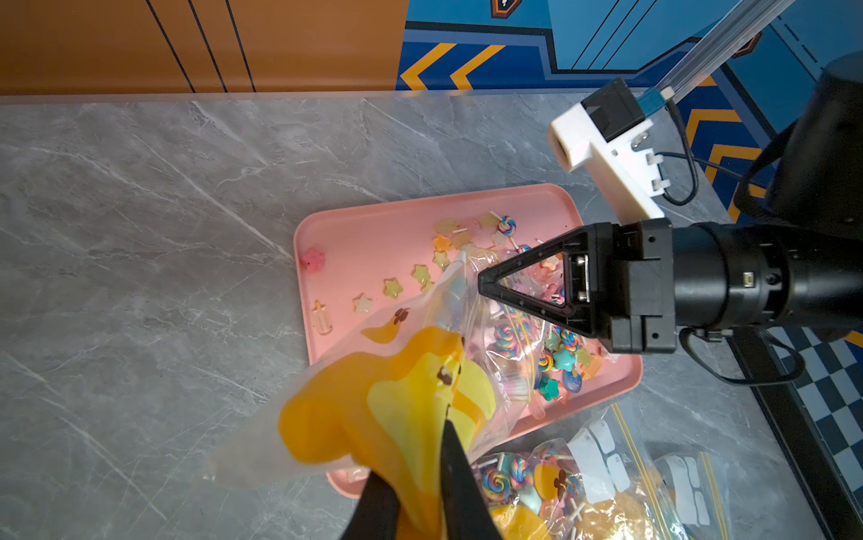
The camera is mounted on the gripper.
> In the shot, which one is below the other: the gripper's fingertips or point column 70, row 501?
Point column 70, row 501 appears below the gripper's fingertips in the shot.
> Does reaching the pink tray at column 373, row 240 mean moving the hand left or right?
Left, no doubt.
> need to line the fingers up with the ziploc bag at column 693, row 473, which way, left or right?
Right.
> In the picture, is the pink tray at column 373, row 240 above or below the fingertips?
The pink tray at column 373, row 240 appears above the fingertips in the picture.
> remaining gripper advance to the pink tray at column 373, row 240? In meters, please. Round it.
0.27 meters along the approach axis.
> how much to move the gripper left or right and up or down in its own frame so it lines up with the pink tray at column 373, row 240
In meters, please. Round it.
Go 0.06 meters left and 0.05 meters down.
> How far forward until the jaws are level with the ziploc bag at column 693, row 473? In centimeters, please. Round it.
Approximately 14 centimeters.
